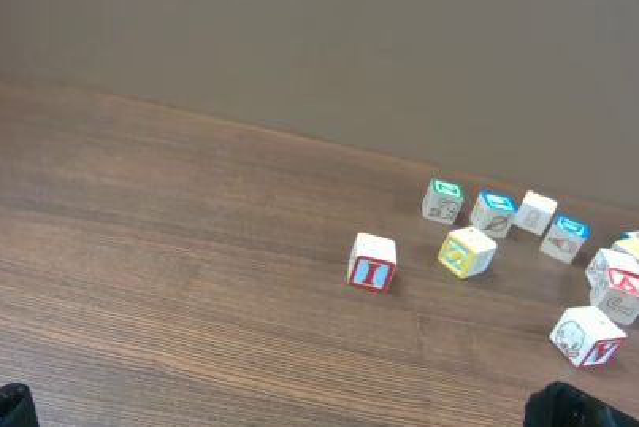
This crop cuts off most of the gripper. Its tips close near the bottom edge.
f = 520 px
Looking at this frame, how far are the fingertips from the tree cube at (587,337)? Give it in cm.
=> Close to 33.1 centimeters.
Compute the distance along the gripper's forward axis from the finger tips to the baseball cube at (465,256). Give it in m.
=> I'd say 0.300 meters.
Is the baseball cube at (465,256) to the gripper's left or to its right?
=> Hmm, right.
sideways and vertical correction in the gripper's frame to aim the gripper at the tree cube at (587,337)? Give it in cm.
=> The alignment correction needed for the tree cube at (587,337) in the gripper's frame is 20.4 centimeters to the right and 15.1 centimeters down.
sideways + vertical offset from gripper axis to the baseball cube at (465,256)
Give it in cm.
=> The gripper should go 14.2 centimeters to the right and 13.5 centimeters down.
